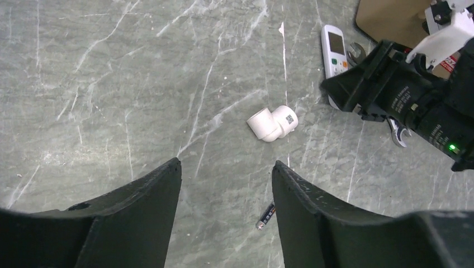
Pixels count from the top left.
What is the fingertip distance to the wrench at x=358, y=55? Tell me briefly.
The gap is 41 centimeters.
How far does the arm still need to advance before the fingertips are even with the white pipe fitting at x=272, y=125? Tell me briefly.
13 centimeters.
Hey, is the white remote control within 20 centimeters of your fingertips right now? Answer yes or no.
no
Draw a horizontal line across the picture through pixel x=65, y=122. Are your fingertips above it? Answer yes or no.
No.
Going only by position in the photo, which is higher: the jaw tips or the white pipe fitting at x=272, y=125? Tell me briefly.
In the photo, the white pipe fitting at x=272, y=125 appears higher than the jaw tips.
